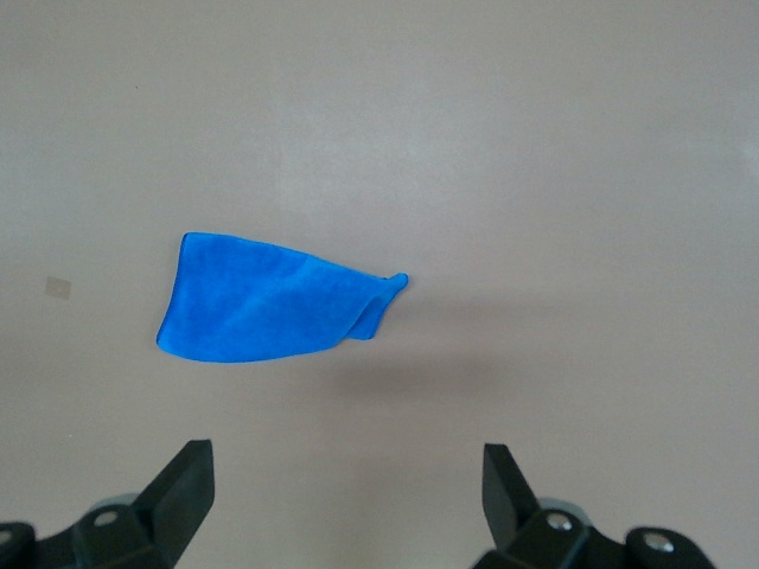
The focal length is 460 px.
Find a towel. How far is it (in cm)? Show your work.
Position in the image: (252, 301)
Opposite edges: (173, 290), (376, 330)
Span in pixels = sqrt((376 - 173)^2 + (330 - 290)^2) = 207 px
Actual span ≈ 25.2 cm
Depth = focal length * actual span / span in pixels = 460 * 25.2 / 207 = 56.0 cm
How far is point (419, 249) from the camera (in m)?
0.556
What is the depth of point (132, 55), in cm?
52.7
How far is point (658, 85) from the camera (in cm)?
52.7
